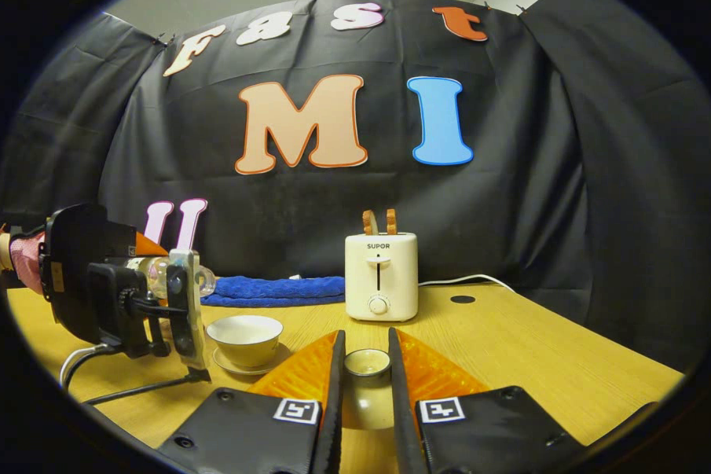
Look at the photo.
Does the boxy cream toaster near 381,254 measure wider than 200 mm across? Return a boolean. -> false
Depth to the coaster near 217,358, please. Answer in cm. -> 22 cm
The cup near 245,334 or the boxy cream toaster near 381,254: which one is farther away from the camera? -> the boxy cream toaster
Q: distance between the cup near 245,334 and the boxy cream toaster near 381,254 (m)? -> 0.25 m
